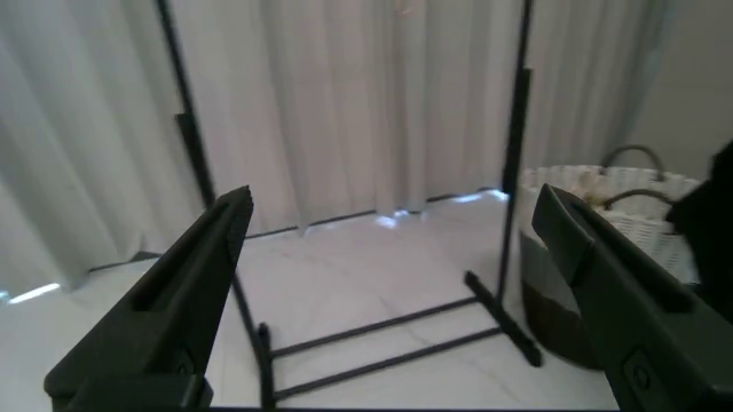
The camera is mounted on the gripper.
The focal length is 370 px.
(1) Report the depth value at the surface at (246, 142). Give it in metres. Roughly is fine. Leave out the unit.
Solution: 1.5
(2) By how much does the camera's distance to the surface at (95, 235) exceed its distance to the surface at (675, 339)? Give it in metres. Roughly is fine. Leave out the unit.
Solution: 1.4
(3) what is distance of the surface at (105, 135) to the camera
Give it in metres. Roughly is fine. Leave out the unit.
Solution: 1.3
(4) Say the depth of the surface at (467, 263). Give it in metres. Roughly is fine. Leave out the unit.
Solution: 1.4
(5) What is the Euclidean distance between the surface at (675, 339) and the surface at (467, 263)? Give it in metres. Roughly is fine. Leave out the unit.
Solution: 1.3
